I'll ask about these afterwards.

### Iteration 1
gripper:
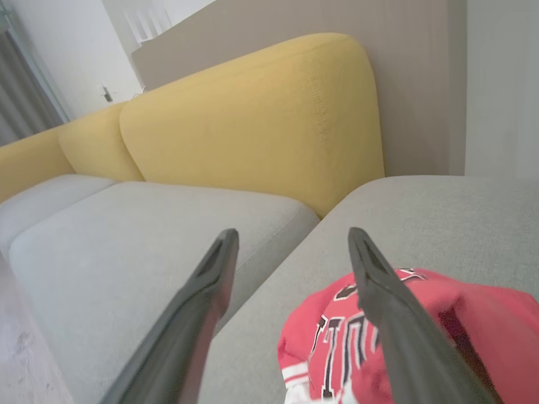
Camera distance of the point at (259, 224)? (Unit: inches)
24.6 inches.
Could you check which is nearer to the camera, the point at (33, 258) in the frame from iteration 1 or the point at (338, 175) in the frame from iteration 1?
The point at (338, 175) in the frame from iteration 1.

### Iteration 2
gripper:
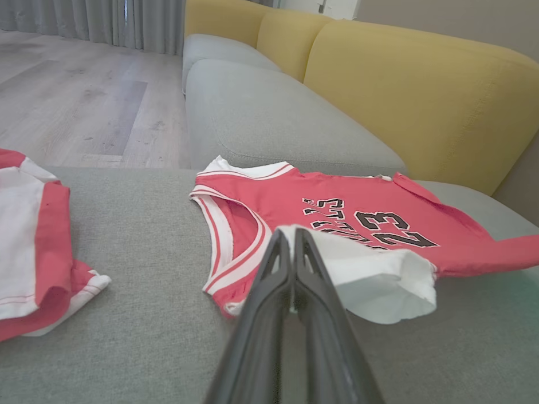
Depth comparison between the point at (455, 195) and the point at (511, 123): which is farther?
The point at (511, 123).
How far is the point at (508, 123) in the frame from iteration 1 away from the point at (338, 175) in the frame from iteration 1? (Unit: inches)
23.7 inches.
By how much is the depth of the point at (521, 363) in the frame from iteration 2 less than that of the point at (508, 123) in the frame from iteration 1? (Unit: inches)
22.1 inches.
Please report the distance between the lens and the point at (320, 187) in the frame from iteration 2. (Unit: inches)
17.4 inches.
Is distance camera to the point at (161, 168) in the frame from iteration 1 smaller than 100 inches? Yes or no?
Yes.
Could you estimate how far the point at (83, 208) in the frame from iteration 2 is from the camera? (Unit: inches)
12.3 inches.
